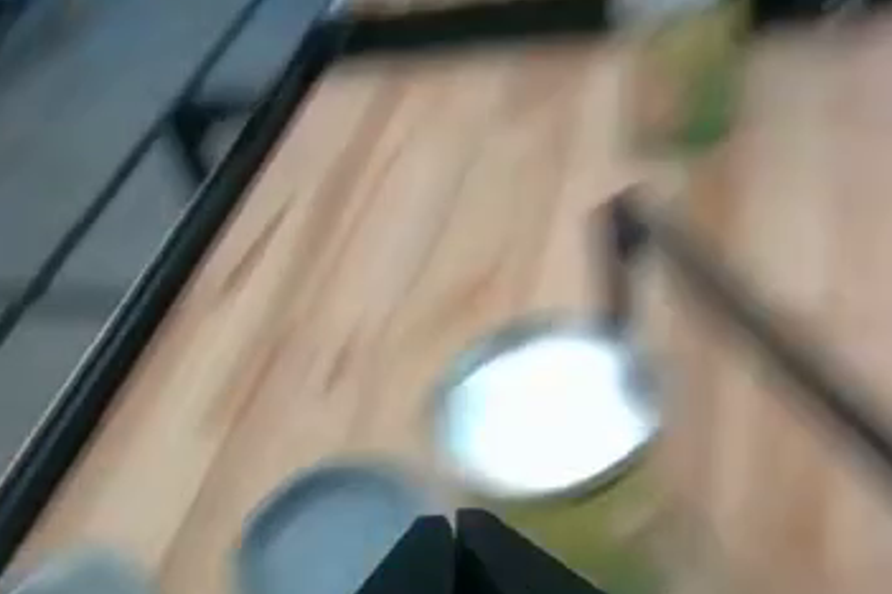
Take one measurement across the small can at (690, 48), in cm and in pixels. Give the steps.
Physical size: about 7.3 cm
Opposite edges: (626, 48), (743, 48)
Size in pixels = 743 - 626 = 117 px
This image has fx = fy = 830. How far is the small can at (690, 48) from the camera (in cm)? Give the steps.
Depth = focal length * physical size / size in pixels = 830 * 7.3 / 117 = 51.8 cm
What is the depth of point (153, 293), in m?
0.569
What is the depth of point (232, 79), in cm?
285.5
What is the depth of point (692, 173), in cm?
51.8
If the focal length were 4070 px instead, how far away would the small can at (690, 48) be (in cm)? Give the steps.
Depth = focal length * physical size / size in pixels = 4070 * 7.3 / 117 = 253.9 cm
